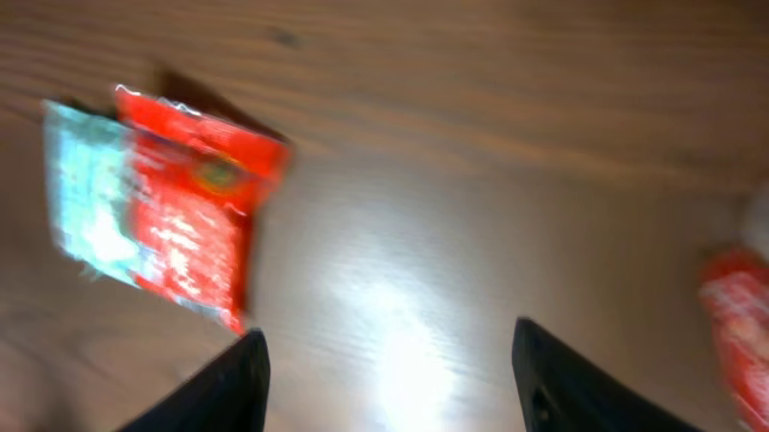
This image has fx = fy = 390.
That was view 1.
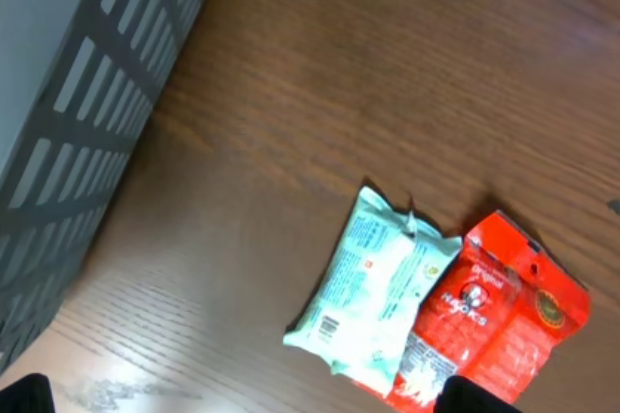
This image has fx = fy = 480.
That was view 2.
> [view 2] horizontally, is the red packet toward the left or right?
Right
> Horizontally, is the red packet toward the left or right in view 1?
Left
